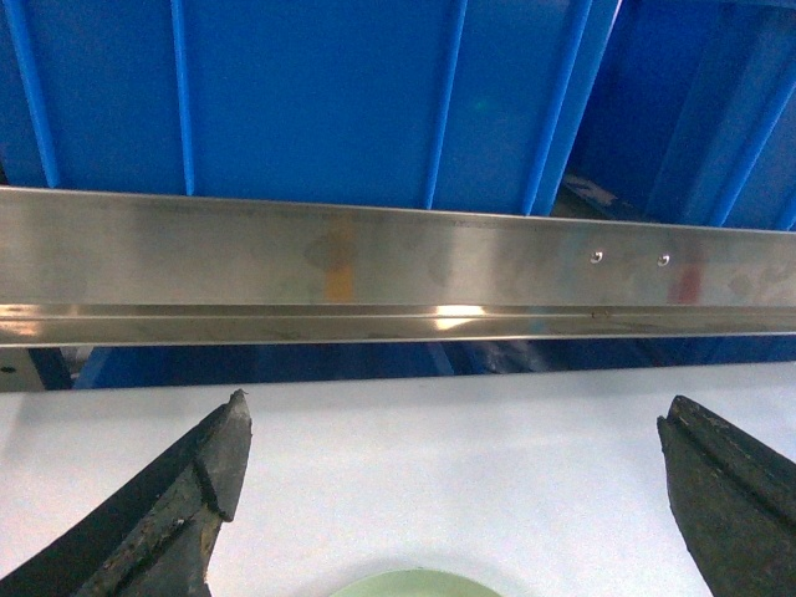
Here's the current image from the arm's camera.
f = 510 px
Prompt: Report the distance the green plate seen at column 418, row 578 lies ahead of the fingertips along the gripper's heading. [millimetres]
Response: Approximately 97 mm.

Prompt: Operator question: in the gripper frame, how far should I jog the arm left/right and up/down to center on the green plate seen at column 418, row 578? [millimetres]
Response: Left: 2 mm, down: 216 mm.

